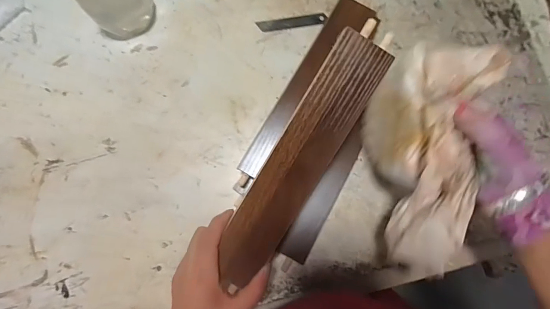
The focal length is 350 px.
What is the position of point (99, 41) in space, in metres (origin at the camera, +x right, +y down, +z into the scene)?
(-0.243, -0.157, 0.480)

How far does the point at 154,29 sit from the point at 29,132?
217mm

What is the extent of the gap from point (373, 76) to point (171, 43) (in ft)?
0.99

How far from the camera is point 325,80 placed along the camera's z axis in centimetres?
30.1

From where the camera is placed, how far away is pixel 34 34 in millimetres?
483

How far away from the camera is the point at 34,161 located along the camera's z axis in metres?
0.46

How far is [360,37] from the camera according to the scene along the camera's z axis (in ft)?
0.97

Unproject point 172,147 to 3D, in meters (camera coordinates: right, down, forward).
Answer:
(-0.136, -0.009, 0.458)

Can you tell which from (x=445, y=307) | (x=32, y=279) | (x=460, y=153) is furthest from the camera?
(x=445, y=307)

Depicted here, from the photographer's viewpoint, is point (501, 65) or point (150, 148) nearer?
point (501, 65)

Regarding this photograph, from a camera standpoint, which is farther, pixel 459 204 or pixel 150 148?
pixel 150 148

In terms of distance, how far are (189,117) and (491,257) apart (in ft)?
1.42

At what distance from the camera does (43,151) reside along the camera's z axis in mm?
461

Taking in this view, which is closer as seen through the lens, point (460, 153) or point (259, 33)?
point (460, 153)

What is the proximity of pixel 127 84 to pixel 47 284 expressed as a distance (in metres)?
0.28

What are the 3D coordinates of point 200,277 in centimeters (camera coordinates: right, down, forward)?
(-6.7, 11.0, 31.0)

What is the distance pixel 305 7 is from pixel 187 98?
0.685 feet

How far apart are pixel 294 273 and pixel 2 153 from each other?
417mm

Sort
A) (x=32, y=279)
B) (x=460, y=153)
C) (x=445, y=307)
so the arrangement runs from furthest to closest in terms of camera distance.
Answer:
(x=445, y=307) → (x=32, y=279) → (x=460, y=153)

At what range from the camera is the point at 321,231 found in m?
0.44

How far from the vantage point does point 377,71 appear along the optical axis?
11.95 inches

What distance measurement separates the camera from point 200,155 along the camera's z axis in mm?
456

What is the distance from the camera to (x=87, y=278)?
43.7cm
